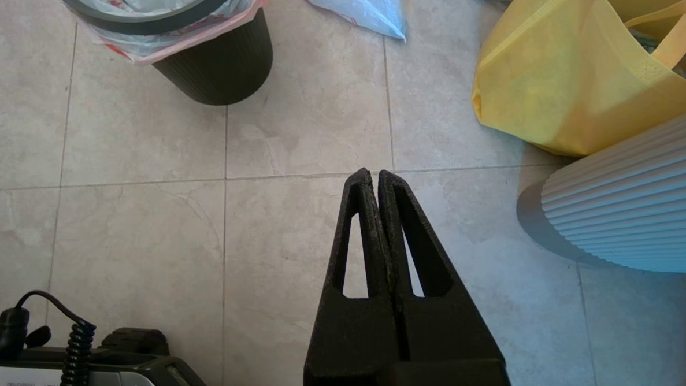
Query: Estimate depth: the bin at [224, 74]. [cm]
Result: 59.7 cm
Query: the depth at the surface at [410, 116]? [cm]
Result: 68.3 cm
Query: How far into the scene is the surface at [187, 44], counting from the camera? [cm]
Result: 46.0 cm
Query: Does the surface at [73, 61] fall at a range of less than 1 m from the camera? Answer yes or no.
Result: yes
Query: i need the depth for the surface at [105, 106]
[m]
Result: 0.712 m
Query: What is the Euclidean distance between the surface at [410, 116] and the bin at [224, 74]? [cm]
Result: 32.6 cm
